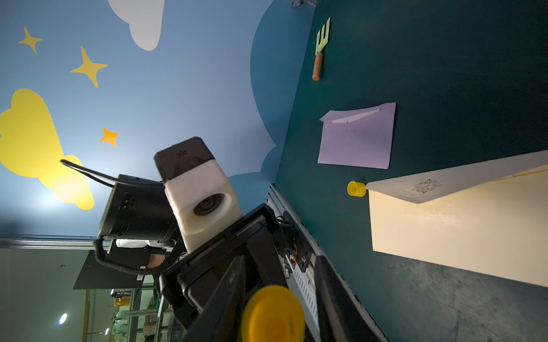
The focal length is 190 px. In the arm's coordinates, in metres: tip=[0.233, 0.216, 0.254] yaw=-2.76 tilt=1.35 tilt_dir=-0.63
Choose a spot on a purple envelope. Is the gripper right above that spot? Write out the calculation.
Purple envelope: pixel (355, 142)
Going straight down, the gripper lands at: (525, 275)
Gap right in the picture: about -0.145 m
Gap up in the picture: about 0.229 m
Picture right, in the arm's axes = (cos(yaw), sin(yaw)) = (cos(-2.76), sin(-2.76)) = (-0.928, -0.372)
Picture up, in the arm's axes = (-sin(yaw), cos(yaw)) = (0.372, -0.928)
Move = gap right * picture right + gap up * picture up = -0.145 * (-0.928, -0.372) + 0.229 * (0.372, -0.928) = (0.220, -0.159) m
New position = tip + move = (0.233, 0.216) + (0.220, -0.159) = (0.453, 0.057) m
Distance to move = sqrt(0.220^2 + (-0.159)^2) = 0.271 m
Lined up (within 0.02 m)? 0.271 >= 0.02, so no
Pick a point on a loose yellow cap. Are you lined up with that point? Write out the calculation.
Loose yellow cap: pixel (355, 188)
Going straight down, the gripper lands at: (525, 275)
Gap right in the picture: about -0.159 m
Gap up in the picture: about 0.135 m
Picture right, in the arm's axes = (cos(yaw), sin(yaw)) = (cos(-2.76), sin(-2.76)) = (-0.928, -0.372)
Picture up, in the arm's axes = (-sin(yaw), cos(yaw)) = (0.372, -0.928)
Move = gap right * picture right + gap up * picture up = -0.159 * (-0.928, -0.372) + 0.135 * (0.372, -0.928) = (0.198, -0.066) m
New position = tip + move = (0.233, 0.216) + (0.198, -0.066) = (0.431, 0.150) m
Distance to move = sqrt(0.198^2 + (-0.066)^2) = 0.209 m
Lined up (within 0.02 m)? 0.209 >= 0.02, so no
